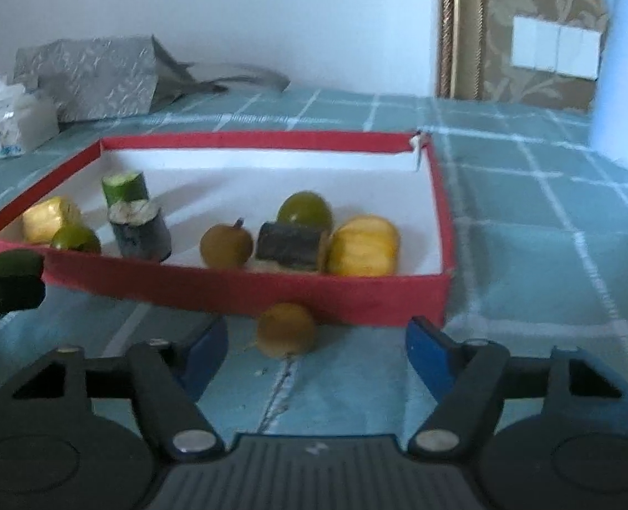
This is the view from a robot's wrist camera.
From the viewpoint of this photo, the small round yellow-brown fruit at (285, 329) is 18 cm away.
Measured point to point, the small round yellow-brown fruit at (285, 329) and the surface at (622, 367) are 17 cm apart.
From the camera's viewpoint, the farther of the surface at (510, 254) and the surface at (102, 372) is the surface at (510, 254).
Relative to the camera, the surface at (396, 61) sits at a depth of 72 cm.
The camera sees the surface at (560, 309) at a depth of 20 cm.
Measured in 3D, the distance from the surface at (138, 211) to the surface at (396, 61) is 64 cm.
